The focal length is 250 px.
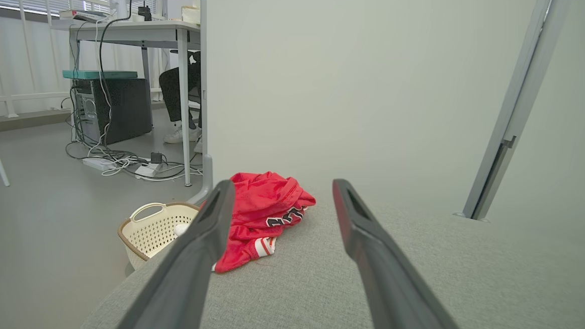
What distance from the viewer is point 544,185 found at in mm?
676

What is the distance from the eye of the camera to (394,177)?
2.667 feet

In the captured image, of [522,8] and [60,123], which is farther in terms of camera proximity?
[60,123]

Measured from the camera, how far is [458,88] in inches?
26.93

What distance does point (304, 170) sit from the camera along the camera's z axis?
0.912m

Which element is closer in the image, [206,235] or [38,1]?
[206,235]

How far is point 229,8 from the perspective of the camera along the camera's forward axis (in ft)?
2.666

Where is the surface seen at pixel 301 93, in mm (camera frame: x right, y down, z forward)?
(28, -237, 830)

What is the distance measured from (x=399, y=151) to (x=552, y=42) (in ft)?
1.479

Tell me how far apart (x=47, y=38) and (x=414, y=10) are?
2725 mm

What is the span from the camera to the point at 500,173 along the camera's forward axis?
2.324 ft

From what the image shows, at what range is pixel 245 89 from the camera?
888mm

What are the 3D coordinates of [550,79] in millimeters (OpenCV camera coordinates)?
(659, -218, 607)

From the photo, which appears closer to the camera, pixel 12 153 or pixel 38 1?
pixel 12 153

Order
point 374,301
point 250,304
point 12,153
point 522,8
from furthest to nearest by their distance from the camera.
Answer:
point 12,153
point 522,8
point 250,304
point 374,301

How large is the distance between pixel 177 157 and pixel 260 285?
154.0cm

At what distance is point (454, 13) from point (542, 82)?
287mm

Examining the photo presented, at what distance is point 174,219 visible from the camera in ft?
2.679

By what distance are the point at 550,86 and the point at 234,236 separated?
0.846 m

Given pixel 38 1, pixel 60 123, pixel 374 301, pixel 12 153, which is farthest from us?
pixel 60 123

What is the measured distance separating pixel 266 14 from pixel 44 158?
64.39 inches

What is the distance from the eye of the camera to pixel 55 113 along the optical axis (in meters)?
2.096

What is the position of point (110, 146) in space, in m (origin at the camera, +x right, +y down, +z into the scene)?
(-1.283, -0.127, 1.704)
